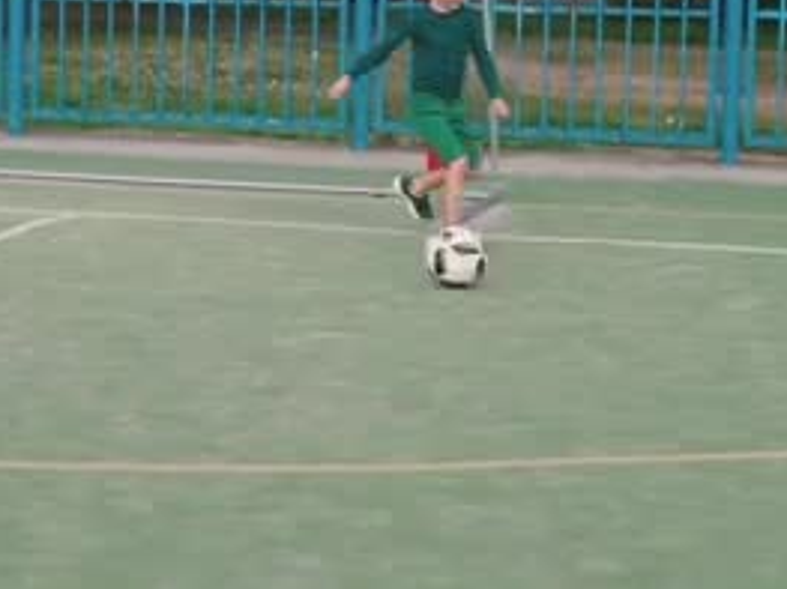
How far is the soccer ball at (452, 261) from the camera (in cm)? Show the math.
Edge pixels: (424, 257), (488, 257)
Actual size: about 27.0 cm
Size in pixels = 488 - 424 = 64 px
Focal length: about 2350 px
Distance from the camera = focal length * actual size / size in pixels = 2350 * 27.0 / 64 = 991.4 cm
